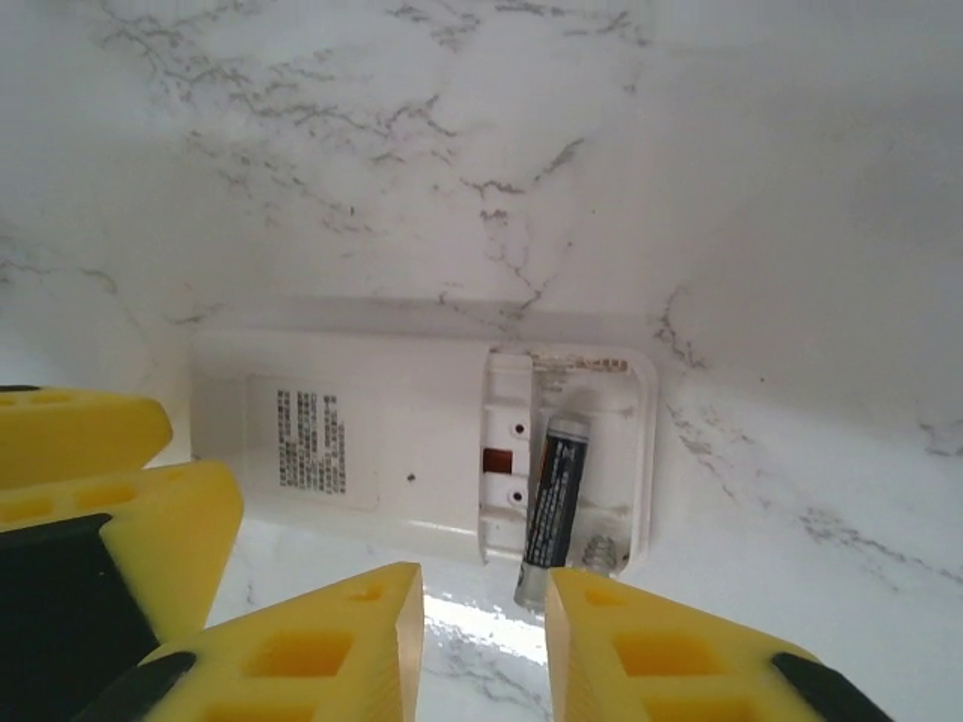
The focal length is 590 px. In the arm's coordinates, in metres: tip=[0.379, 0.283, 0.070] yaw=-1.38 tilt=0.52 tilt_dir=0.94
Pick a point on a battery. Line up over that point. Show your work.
Battery: at (554, 504)
Where the gripper would land: (554, 517)
Error right in the image: about 0.000 m
Error up in the image: about 0.003 m
Image right, in the arm's axes = (cos(yaw), sin(yaw)) = (cos(-1.38), sin(-1.38)) = (0.190, -0.982)
Image up, in the arm's axes = (-sin(yaw), cos(yaw)) = (0.982, 0.190)
Move = error right * image right + error up * image up = 0.000 * (0.190, -0.982) + 0.003 * (0.982, 0.190) = (0.003, 0.001) m
New position = tip + move = (0.379, 0.283) + (0.003, 0.001) = (0.382, 0.284) m
Length of the move = sqrt(0.003^2 + 0.001^2) = 0.003 m
Already lined up (within 0.02 m)? 0.003 < 0.02, so yes
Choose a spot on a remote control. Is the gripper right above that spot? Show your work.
Remote control: at (376, 444)
Where the gripper would land: (554, 517)
Error right in the image: about -0.044 m
Error up in the image: about 0.015 m
Image right, in the arm's axes = (cos(yaw), sin(yaw)) = (cos(-1.38), sin(-1.38)) = (0.190, -0.982)
Image up, in the arm's axes = (-sin(yaw), cos(yaw)) = (0.982, 0.190)
Move = error right * image right + error up * image up = -0.044 * (0.190, -0.982) + 0.015 * (0.982, 0.190) = (0.006, 0.046) m
New position = tip + move = (0.379, 0.283) + (0.006, 0.046) = (0.385, 0.329) m
Length of the move = sqrt(0.006^2 + 0.046^2) = 0.046 m
Lined up (within 0.02 m)? 0.046 >= 0.02, so no
